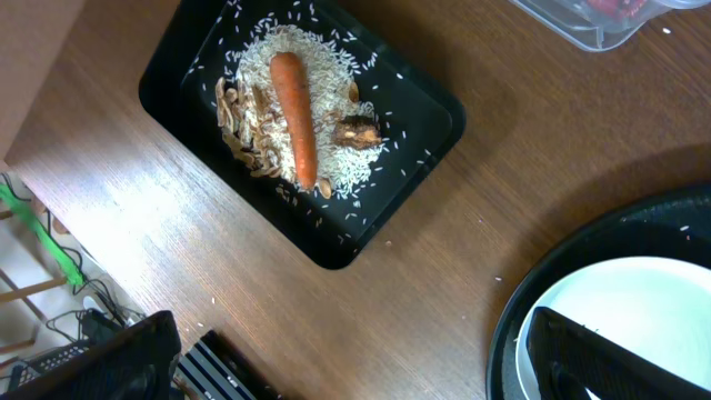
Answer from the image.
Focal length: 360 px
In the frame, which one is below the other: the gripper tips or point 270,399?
Point 270,399

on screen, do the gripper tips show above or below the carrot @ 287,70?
Below

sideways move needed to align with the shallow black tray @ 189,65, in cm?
Left by 17.4 centimeters

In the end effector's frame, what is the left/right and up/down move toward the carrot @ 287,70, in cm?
Left by 6.2 centimeters, then up by 3.6 centimeters

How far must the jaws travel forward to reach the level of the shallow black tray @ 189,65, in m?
Approx. 0.325 meters

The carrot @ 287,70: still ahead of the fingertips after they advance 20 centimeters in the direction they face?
Yes

